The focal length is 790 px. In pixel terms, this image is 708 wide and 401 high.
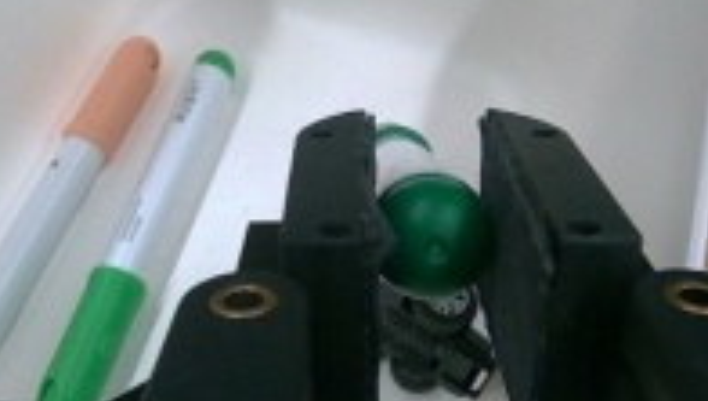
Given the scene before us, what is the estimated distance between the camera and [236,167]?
10.51 inches

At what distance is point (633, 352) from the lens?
7.6cm

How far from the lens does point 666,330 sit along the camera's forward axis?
7.2 centimetres

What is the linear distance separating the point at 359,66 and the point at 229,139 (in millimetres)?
54

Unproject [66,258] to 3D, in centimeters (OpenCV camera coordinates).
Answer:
(-9.0, 1.8, 25.0)

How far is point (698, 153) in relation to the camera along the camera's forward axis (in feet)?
0.352

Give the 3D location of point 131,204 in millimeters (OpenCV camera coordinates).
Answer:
(-69, 1, 248)

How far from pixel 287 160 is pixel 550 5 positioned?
0.327 ft

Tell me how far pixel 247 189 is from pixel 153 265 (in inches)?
1.61

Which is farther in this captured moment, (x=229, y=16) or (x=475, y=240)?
(x=229, y=16)

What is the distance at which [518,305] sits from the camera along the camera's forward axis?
95mm

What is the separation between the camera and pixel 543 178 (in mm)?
96

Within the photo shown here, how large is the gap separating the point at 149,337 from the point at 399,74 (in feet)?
0.411

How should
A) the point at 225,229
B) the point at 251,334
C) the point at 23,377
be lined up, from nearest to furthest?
the point at 251,334, the point at 23,377, the point at 225,229

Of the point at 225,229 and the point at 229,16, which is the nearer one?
the point at 225,229

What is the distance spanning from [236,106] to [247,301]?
0.204 metres

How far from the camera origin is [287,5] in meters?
0.290

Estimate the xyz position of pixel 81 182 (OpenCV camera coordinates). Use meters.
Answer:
(-0.087, -0.006, 0.253)

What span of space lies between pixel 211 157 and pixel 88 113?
4.2cm

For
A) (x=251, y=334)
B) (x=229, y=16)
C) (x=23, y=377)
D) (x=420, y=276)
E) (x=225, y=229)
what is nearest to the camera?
(x=251, y=334)

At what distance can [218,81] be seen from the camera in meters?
0.265

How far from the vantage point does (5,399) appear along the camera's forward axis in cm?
23.1

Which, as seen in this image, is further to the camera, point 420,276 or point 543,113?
point 543,113
